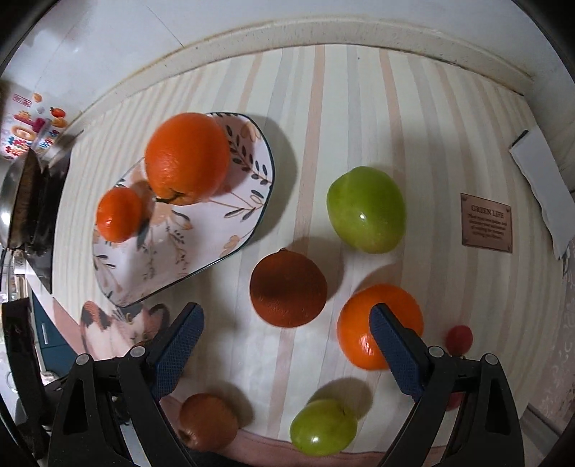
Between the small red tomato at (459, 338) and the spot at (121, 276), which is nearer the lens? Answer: small red tomato at (459, 338)
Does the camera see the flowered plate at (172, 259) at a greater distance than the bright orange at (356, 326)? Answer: yes
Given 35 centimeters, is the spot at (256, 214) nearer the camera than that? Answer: yes
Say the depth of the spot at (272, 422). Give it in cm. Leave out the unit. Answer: 17.5
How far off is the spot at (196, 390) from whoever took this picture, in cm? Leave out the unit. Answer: 19.9
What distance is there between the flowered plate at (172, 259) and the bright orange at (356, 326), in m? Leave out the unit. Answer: 0.184
